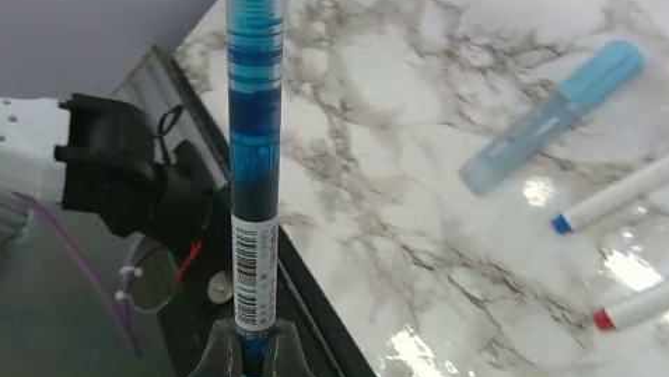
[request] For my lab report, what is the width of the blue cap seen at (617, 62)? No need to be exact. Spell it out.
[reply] two centimetres
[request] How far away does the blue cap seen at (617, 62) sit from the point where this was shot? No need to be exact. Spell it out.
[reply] thirty-one centimetres
